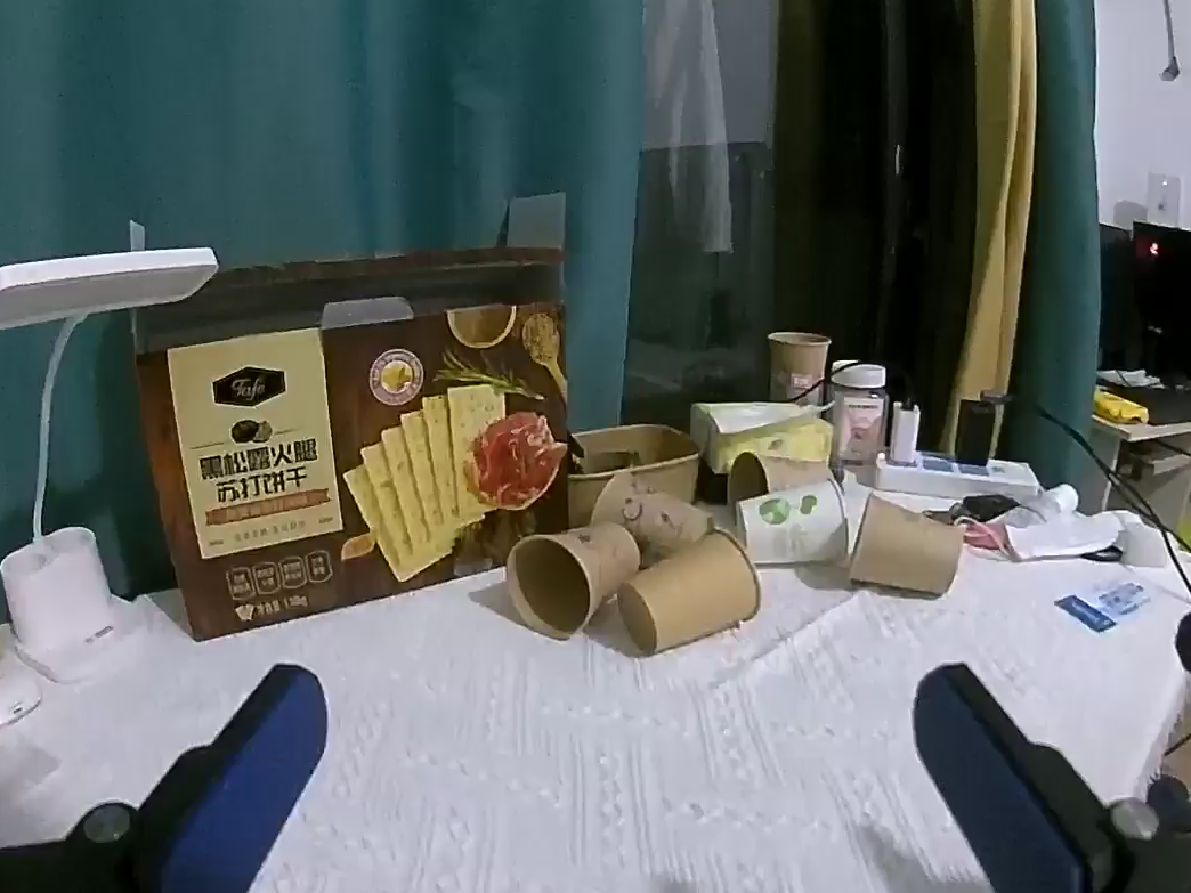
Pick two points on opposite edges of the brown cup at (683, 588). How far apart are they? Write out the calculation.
True size: about 5.9 cm
Endpoints: (667, 559), (709, 634)
Size in pixels = sqrt((709 - 667)^2 + (634 - 559)^2) = 86 px
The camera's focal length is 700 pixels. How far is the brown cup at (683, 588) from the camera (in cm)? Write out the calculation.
Depth = focal length * true size / size in pixels = 700 * 5.9 / 86 = 48.0 cm
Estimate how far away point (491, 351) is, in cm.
51.6
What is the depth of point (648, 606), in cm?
43.8
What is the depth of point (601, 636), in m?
0.48
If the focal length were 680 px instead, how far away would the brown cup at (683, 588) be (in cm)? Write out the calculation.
Depth = focal length * true size / size in pixels = 680 * 5.9 / 86 = 46.7 cm
